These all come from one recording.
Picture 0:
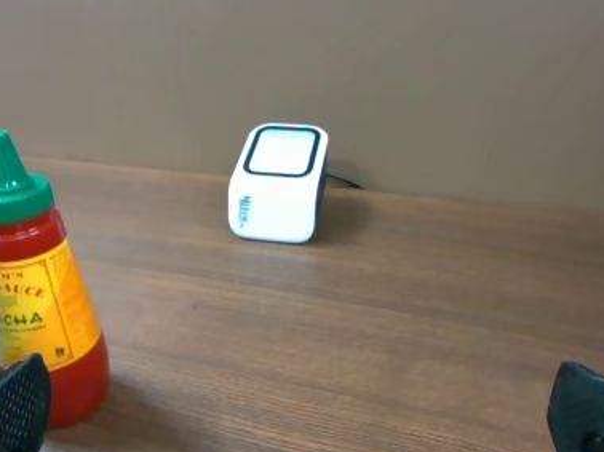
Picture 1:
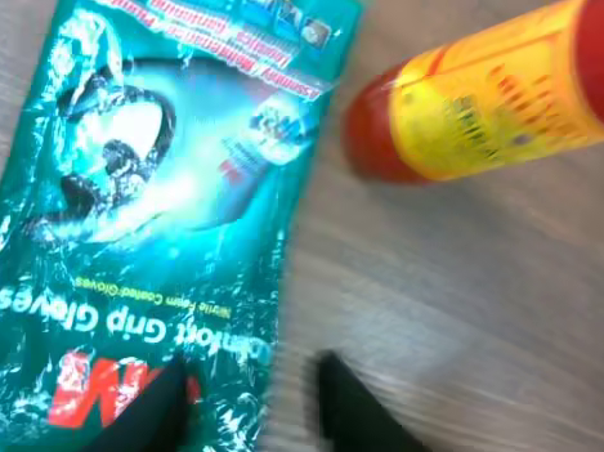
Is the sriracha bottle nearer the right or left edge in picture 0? left
